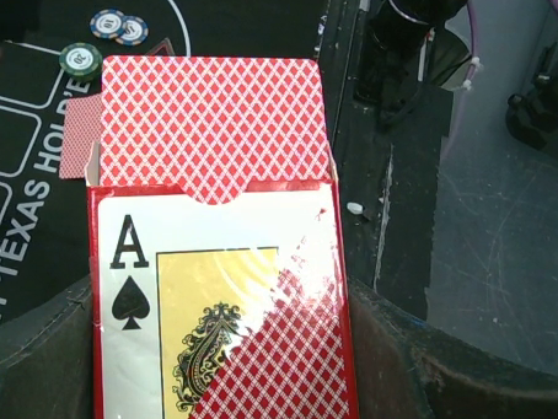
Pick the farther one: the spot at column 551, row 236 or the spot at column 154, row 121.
the spot at column 551, row 236
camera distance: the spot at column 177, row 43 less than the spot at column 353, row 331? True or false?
false
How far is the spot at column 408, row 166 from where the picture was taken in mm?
approx. 540 millimeters
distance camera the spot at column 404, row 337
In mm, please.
approx. 94 millimeters
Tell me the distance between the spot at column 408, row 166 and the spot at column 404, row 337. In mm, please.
approx. 467 millimeters
